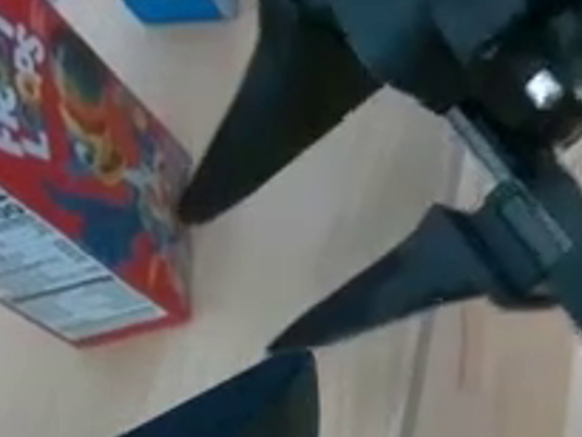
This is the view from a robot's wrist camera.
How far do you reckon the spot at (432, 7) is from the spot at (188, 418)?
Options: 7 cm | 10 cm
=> 10 cm
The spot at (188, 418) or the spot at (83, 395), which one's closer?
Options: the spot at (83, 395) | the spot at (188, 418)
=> the spot at (188, 418)
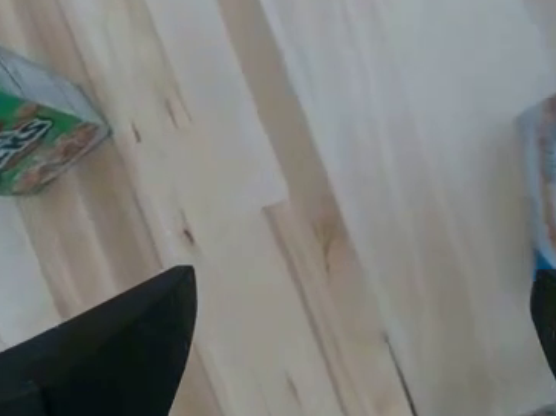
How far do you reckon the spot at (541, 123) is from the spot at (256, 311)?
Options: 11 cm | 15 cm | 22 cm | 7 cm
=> 22 cm
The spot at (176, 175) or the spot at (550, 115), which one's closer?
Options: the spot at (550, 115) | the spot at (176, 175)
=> the spot at (550, 115)
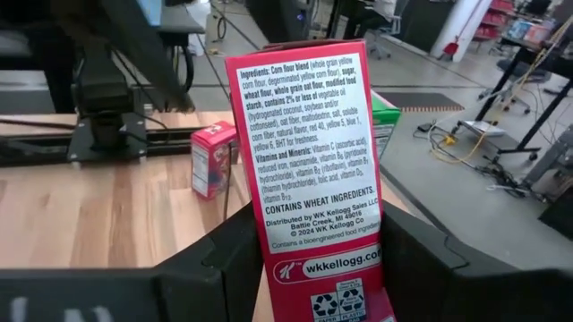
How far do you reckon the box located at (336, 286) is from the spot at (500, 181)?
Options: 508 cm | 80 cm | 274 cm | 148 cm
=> 274 cm
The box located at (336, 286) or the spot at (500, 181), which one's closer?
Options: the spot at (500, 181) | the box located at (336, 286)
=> the box located at (336, 286)
